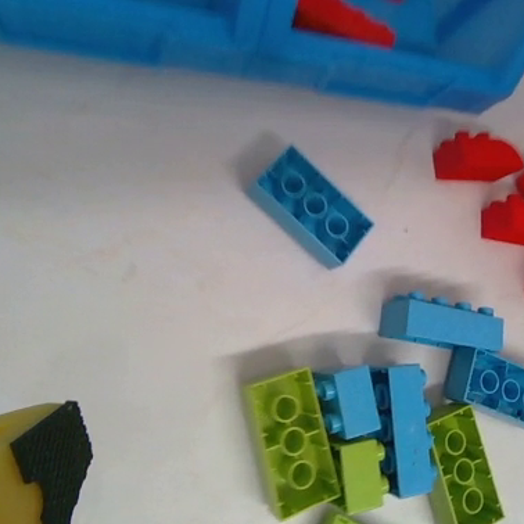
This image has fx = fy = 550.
If the studs-up lime brick at (289,424) and the light blue block at (412,318) swapped places, which one would move leftward in the picture, the studs-up lime brick at (289,424) or the light blue block at (412,318)?
(A) the light blue block
(B) the studs-up lime brick
A
In the camera image, which way does the gripper travel when it goes straight from the studs-up lime brick at (289,424) over to the light blue block at (412,318): right or left?
(A) right
(B) left
A
Which of the lime green brick at (365,484) or the light blue block at (412,318) would a wiper moving downward from the image's top border reach sooner?
(A) the light blue block
(B) the lime green brick
A
